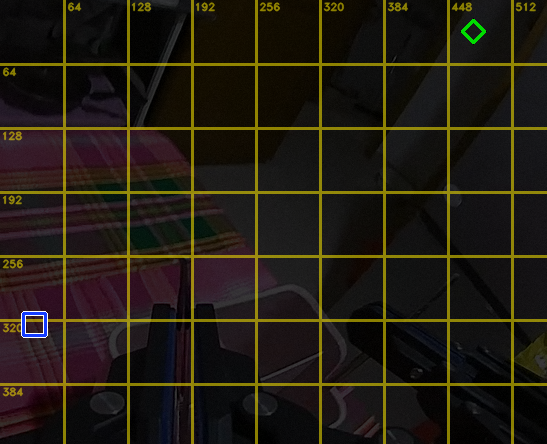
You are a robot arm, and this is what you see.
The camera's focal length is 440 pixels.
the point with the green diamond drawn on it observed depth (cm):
249
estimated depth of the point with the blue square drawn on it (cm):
32
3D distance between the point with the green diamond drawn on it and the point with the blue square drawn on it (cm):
297
